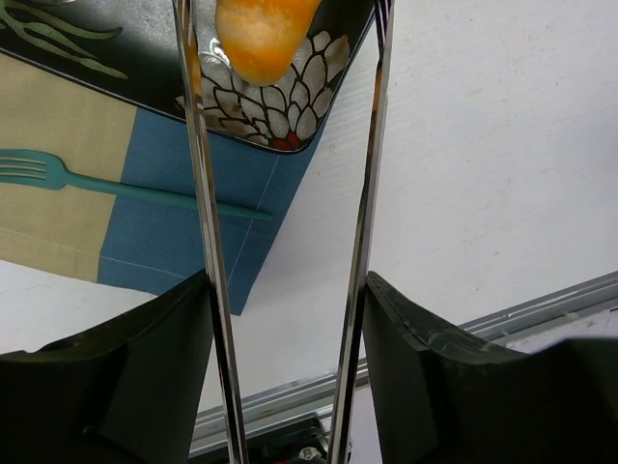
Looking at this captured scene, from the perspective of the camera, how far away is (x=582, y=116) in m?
0.275

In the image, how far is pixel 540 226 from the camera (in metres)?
0.317

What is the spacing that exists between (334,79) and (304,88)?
18mm

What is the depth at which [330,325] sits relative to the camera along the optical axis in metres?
0.330

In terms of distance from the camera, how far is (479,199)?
0.294m

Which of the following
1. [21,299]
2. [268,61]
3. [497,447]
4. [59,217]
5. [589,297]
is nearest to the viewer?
[497,447]

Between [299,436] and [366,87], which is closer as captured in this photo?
[366,87]

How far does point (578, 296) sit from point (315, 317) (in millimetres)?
262

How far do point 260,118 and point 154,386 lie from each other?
0.166m

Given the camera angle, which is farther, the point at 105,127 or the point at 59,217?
the point at 59,217

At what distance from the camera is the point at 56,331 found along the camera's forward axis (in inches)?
11.30

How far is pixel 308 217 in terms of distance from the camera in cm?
27.7

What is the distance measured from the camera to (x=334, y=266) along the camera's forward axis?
30.1 centimetres

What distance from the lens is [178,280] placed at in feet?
0.926

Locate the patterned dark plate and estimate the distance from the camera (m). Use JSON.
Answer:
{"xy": [319, 87], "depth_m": 0.214}

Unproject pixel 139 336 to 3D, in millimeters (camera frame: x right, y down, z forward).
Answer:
(-35, 22, 82)

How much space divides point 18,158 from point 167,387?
203mm

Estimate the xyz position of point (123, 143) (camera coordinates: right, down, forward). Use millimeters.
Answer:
(-109, -56, 229)
